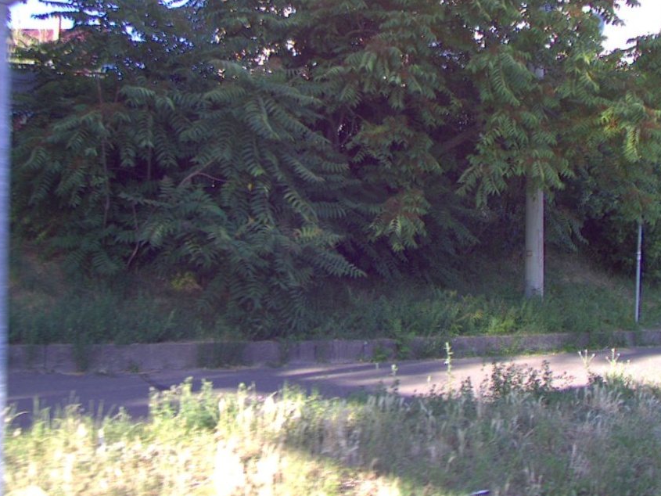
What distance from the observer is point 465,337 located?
12.1 m

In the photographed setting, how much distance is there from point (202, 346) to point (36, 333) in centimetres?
203

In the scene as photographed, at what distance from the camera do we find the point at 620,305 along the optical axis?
52.4ft

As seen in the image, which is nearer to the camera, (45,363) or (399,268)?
(45,363)

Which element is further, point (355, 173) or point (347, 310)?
point (355, 173)

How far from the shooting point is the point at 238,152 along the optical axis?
1009 centimetres

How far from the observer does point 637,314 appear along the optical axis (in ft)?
49.0

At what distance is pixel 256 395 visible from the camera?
7.76m

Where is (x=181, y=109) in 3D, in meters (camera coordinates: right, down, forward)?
(-2.13, -1.89, 10.96)

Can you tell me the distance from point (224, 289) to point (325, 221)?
1764 millimetres

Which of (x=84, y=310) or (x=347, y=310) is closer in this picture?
(x=84, y=310)

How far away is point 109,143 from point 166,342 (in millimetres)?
3045

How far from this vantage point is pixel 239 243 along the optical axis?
31.9ft

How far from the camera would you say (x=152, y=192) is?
11.7 meters

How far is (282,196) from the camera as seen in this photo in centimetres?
1095

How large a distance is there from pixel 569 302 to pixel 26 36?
1375 centimetres

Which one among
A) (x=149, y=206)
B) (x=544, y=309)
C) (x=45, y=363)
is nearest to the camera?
(x=45, y=363)

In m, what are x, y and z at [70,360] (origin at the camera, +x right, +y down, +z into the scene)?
(-3.09, 1.27, 8.92)

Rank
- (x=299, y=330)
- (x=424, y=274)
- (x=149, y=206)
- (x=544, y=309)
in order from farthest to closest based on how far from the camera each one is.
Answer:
(x=424, y=274)
(x=544, y=309)
(x=149, y=206)
(x=299, y=330)

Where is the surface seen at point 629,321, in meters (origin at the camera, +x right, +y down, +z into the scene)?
(5.41, 1.32, 14.65)

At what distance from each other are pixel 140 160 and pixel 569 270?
10.4m

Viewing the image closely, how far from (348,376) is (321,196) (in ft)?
11.2

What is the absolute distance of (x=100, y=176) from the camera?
1149 cm
